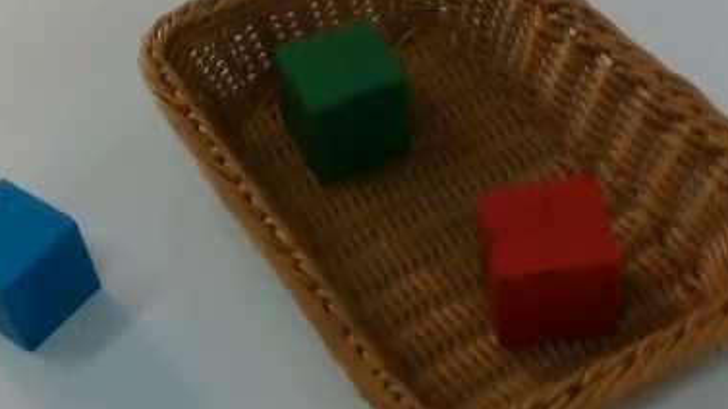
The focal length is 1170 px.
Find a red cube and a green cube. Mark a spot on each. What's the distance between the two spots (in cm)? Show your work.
Red cube: pixel (547, 234), depth: about 47.1 cm
Green cube: pixel (340, 80), depth: about 54.5 cm
Gap in the image plane: about 10.9 cm
Depth gap = 54.5 - 47.1 = 7.4 cm
Straight-line distance = sqrt(gap in the image plane^2 + depth gap^2) = sqrt(10.9^2 + 7.4^2) = 13.2 cm
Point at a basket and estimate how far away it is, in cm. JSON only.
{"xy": [533, 89], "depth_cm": 58.0}
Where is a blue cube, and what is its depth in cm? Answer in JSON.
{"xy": [14, 263], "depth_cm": 51.5}
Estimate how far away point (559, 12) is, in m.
0.556
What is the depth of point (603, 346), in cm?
49.8
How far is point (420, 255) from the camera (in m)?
0.541
